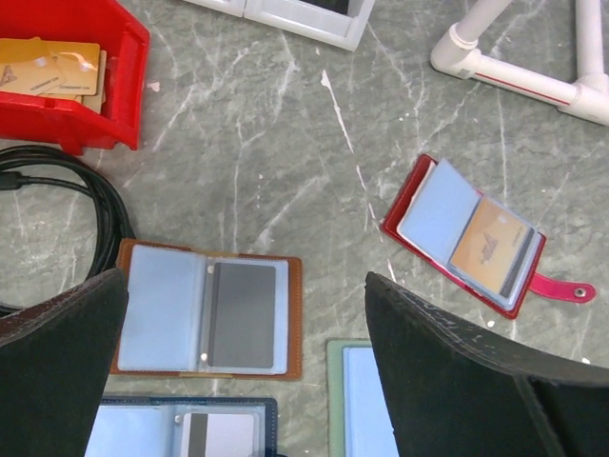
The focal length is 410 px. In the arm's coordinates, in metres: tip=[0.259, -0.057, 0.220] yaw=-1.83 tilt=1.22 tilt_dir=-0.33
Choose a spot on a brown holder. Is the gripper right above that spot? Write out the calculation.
Brown holder: pixel (206, 319)
Spot straight below the gripper: (209, 330)
Gap right in the image ≈ -0.002 m
Gap up in the image ≈ 0.008 m
Image right, in the arm's axes = (cos(yaw), sin(yaw)) = (cos(-1.83), sin(-1.83)) = (-0.256, -0.967)
Image up, in the arm's axes = (-sin(yaw), cos(yaw)) = (0.967, -0.256)
Move = gap right · image right + gap up · image up = -0.002 · (-0.256, -0.967) + 0.008 · (0.967, -0.256) = (0.008, 0.000) m
Goal = tip + move = (0.259, -0.057) + (0.008, 0.000) = (0.267, -0.057) m
Length of the move = √(0.008² + 0.000²) = 0.008 m
Lined up (within 0.02 m)? 0.008 < 0.02, so yes
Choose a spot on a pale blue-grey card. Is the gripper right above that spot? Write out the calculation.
Pale blue-grey card: pixel (438, 200)
Spot straight below the gripper: (209, 330)
Gap right in the image ≈ 0.218 m
Gap up in the image ≈ 0.130 m
Image right, in the arm's axes = (cos(yaw), sin(yaw)) = (cos(-1.83), sin(-1.83)) = (-0.256, -0.967)
Image up, in the arm's axes = (-sin(yaw), cos(yaw)) = (0.967, -0.256)
Move = gap right · image right + gap up · image up = 0.218 · (-0.256, -0.967) + 0.130 · (0.967, -0.256) = (0.070, -0.244) m
Goal = tip + move = (0.259, -0.057) + (0.070, -0.244) = (0.329, -0.301) m
Length of the move = √(0.070² + (-0.244)²) = 0.254 m
Lined up (within 0.02 m)? 0.254 ≥ 0.02, so no
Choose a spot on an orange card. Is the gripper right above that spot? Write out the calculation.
Orange card: pixel (492, 248)
Spot straight below the gripper: (209, 330)
Gap right in the image ≈ 0.272 m
Gap up in the image ≈ 0.085 m
Image right, in the arm's axes = (cos(yaw), sin(yaw)) = (cos(-1.83), sin(-1.83)) = (-0.256, -0.967)
Image up, in the arm's axes = (-sin(yaw), cos(yaw)) = (0.967, -0.256)
Move = gap right · image right + gap up · image up = 0.272 · (-0.256, -0.967) + 0.085 · (0.967, -0.256) = (0.013, -0.285) m
Goal = tip + move = (0.259, -0.057) + (0.013, -0.285) = (0.272, -0.342) m
Length of the move = √(0.013² + (-0.285)²) = 0.285 m
Lined up (within 0.02 m)? 0.285 ≥ 0.02, so no
